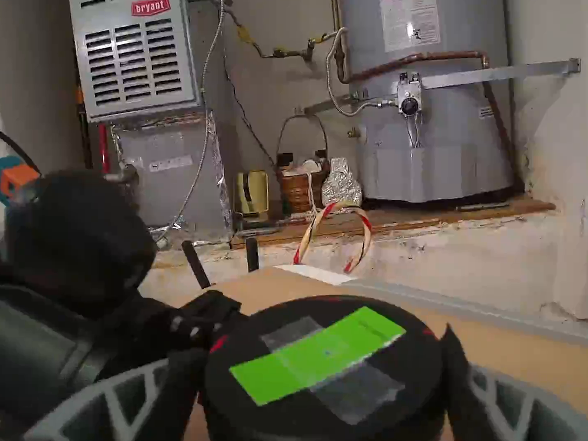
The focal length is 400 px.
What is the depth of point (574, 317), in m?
1.333
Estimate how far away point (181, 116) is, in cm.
128.9
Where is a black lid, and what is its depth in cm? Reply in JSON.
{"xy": [325, 367], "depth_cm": 10.4}
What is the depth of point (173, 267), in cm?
123.9
